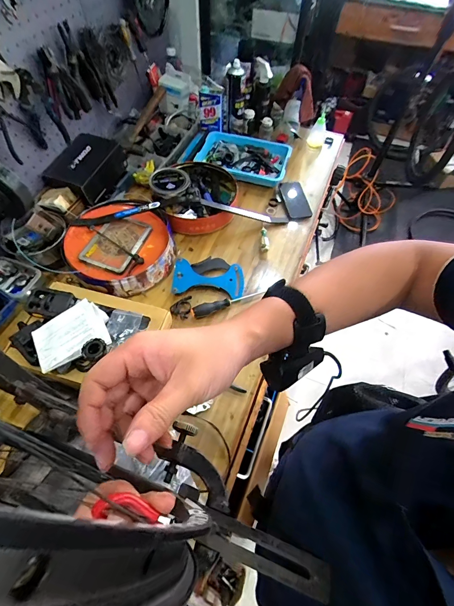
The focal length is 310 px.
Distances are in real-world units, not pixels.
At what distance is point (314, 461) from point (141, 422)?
235 millimetres

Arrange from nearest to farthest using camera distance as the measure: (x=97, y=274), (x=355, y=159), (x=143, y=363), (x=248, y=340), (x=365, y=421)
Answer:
(x=143, y=363) → (x=248, y=340) → (x=365, y=421) → (x=97, y=274) → (x=355, y=159)

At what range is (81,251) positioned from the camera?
80.8 cm

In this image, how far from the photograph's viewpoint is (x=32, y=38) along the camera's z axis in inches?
29.24

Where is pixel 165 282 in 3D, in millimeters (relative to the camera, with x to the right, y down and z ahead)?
(-170, -57, 854)

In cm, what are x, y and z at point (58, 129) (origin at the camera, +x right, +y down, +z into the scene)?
(-47.0, -48.5, 86.7)

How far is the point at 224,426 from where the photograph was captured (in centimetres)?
66.9

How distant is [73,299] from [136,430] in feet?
2.12

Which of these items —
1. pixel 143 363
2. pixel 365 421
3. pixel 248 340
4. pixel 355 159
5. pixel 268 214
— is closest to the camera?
pixel 143 363

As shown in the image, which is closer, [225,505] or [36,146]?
[225,505]

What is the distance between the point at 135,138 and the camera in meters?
1.12

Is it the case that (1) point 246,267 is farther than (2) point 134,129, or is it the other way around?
(2) point 134,129

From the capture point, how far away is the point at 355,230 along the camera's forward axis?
216.9 centimetres

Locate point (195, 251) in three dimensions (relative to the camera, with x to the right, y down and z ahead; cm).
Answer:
(-9.9, -15.9, 96.1)

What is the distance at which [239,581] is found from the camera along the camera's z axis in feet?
3.57

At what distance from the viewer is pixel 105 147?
3.161ft

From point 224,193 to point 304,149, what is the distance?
41.2 cm

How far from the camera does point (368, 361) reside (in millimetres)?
1610

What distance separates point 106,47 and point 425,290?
1.11m

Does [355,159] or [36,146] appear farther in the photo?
[355,159]

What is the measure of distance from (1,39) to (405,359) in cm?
185.5

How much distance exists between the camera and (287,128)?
1.30m

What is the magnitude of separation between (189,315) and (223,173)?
55.2 cm
